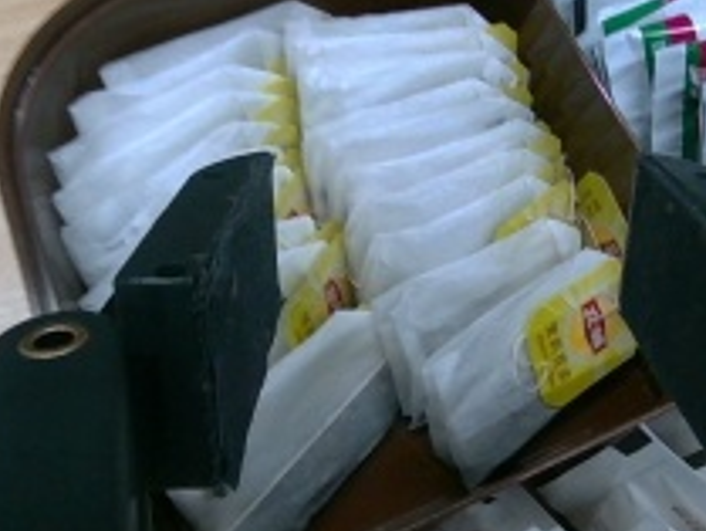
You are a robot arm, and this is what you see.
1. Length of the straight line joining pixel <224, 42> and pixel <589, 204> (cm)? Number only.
9.8
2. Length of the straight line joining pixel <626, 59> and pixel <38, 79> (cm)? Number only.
13.0
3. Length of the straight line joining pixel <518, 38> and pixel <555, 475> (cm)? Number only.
10.9
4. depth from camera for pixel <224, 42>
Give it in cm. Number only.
17.6
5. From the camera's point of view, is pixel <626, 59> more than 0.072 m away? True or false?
True
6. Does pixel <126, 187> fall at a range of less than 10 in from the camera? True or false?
True
